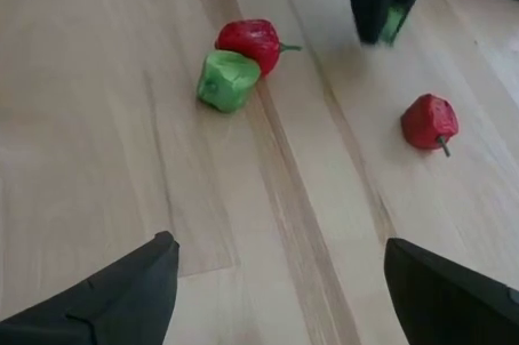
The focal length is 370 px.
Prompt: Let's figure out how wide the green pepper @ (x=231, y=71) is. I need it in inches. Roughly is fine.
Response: 1

